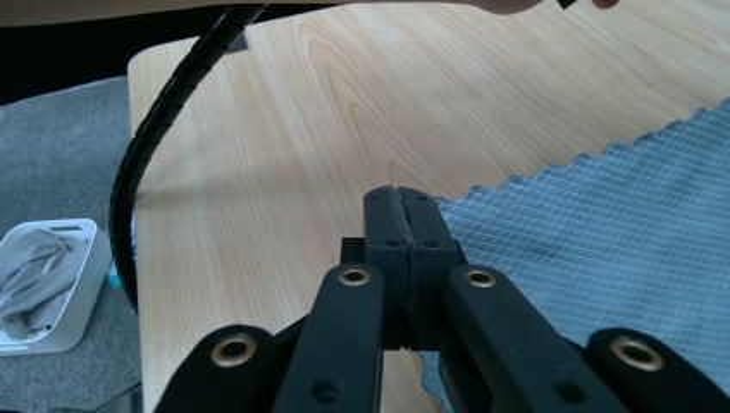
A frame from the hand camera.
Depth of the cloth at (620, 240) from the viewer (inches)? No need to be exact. 7
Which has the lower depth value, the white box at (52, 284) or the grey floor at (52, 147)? white box
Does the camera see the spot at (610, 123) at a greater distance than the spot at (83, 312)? no
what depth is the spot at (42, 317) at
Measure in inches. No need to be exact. 30
